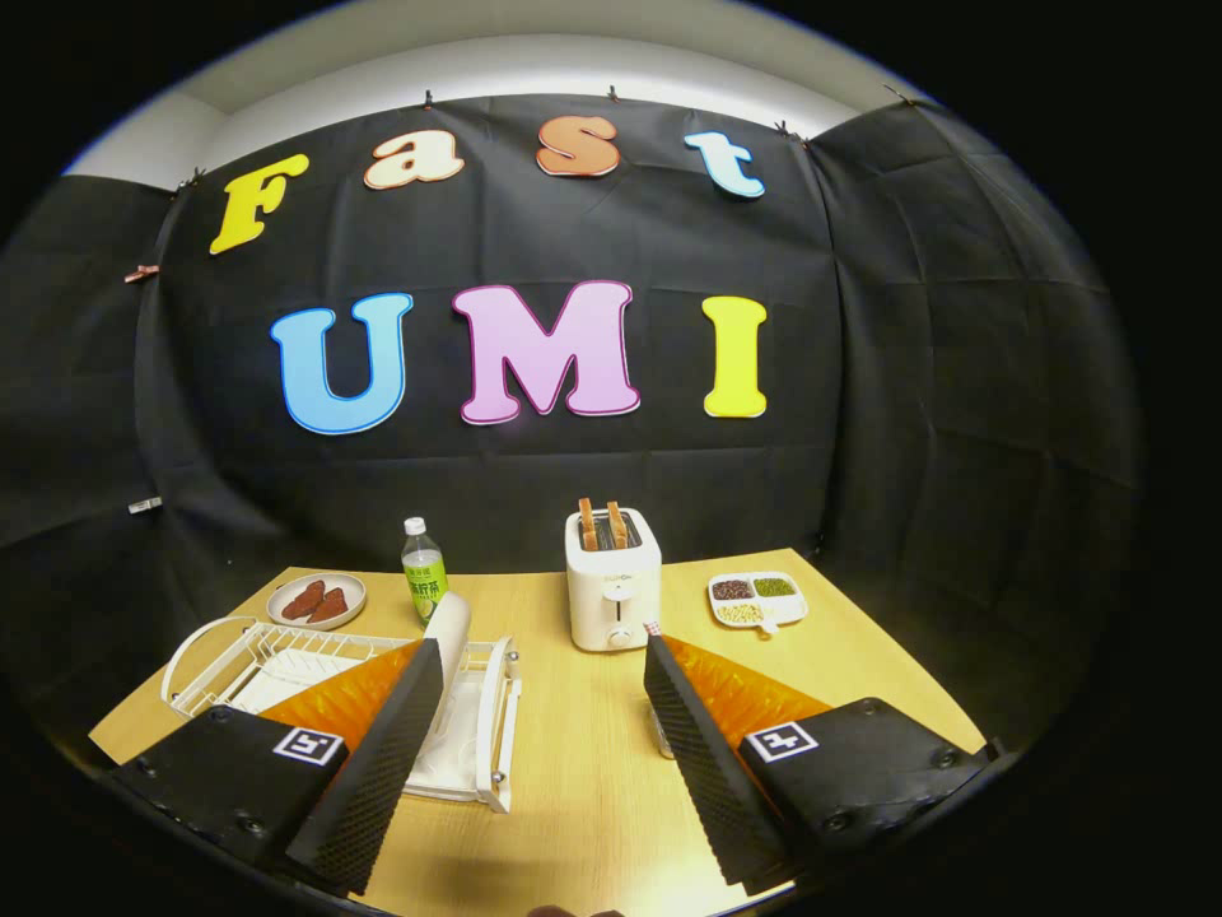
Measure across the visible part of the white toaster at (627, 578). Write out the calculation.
Real size ≈ 11.5 cm
Edges: (568, 583), (660, 576)
Size in the image = √((660 − 568)² + (583 − 576)²) = 92 px
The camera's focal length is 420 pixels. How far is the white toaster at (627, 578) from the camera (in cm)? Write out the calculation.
Distance from the camera = focal length × real size / size in the image = 420 × 11.5 / 92 = 52.5 cm
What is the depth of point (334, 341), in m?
0.723
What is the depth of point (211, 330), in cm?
68.6
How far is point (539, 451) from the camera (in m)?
0.810
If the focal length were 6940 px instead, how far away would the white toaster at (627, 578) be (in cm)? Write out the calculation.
Distance from the camera = focal length × real size / size in the image = 6940 × 11.5 / 92 = 867.5 cm
